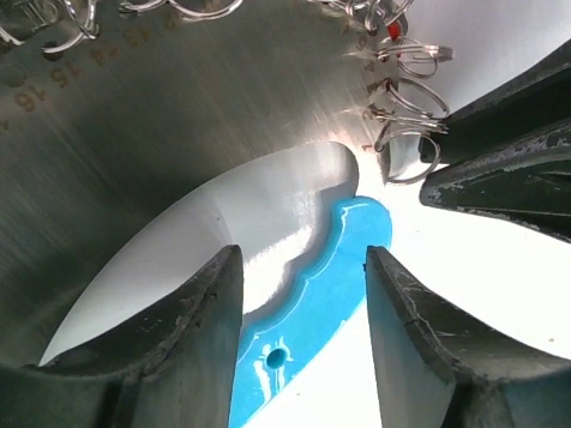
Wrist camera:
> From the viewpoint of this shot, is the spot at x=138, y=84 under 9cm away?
No
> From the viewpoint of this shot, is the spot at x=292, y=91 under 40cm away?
Yes
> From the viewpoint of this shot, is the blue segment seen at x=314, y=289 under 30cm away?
Yes
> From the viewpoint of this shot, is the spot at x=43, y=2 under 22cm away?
Yes
